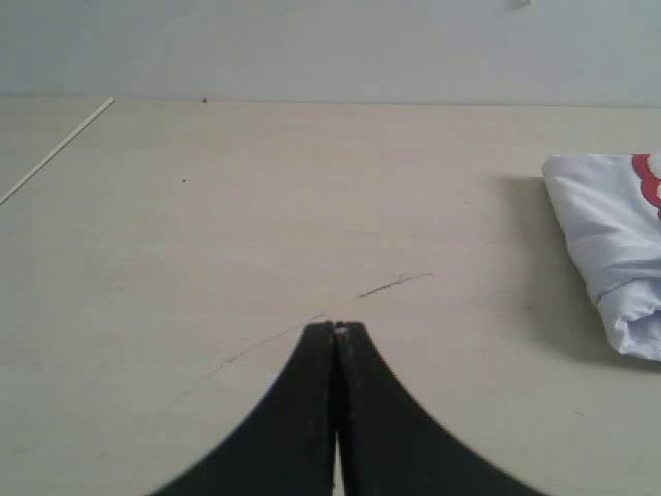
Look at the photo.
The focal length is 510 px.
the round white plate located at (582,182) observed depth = No round white plate in view
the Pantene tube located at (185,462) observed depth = Can't see any Pantene tube
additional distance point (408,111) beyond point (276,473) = 0.596 m
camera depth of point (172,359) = 0.336 m
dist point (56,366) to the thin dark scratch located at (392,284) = 0.237 m
